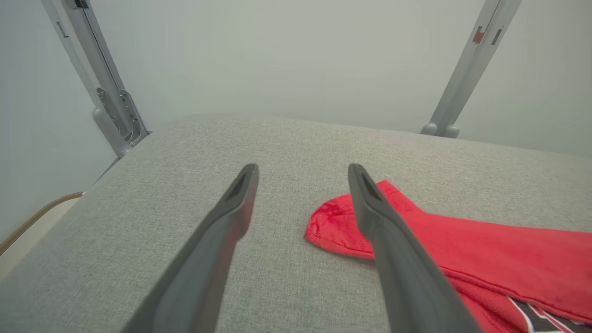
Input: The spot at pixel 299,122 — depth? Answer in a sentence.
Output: The spot at pixel 299,122 appears at a camera distance of 40.8 cm.
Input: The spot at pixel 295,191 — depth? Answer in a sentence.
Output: The spot at pixel 295,191 appears at a camera distance of 26.1 cm.
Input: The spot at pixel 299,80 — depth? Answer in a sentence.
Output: The spot at pixel 299,80 appears at a camera distance of 62.9 cm.
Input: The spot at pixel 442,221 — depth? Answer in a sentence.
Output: The spot at pixel 442,221 appears at a camera distance of 20.5 cm.
